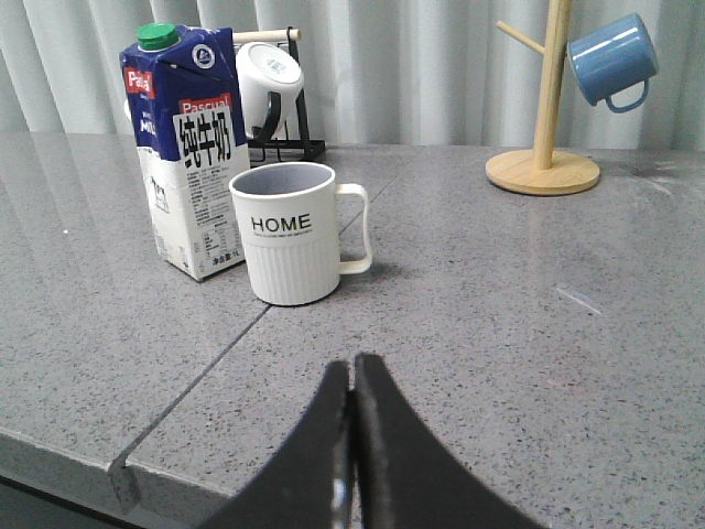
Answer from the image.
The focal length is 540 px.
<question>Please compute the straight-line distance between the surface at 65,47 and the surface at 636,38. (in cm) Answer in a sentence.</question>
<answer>In the real scene, the surface at 65,47 and the surface at 636,38 are separated by 94.7 cm, point to point.</answer>
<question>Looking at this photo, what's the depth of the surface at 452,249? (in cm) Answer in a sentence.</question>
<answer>Relative to the camera, the surface at 452,249 sits at a depth of 50.1 cm.</answer>
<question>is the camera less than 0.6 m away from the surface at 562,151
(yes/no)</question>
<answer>no</answer>
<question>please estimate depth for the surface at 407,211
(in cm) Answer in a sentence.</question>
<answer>The distance between the lens and the surface at 407,211 is 59.1 cm.</answer>
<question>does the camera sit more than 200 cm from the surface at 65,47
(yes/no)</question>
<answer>no</answer>
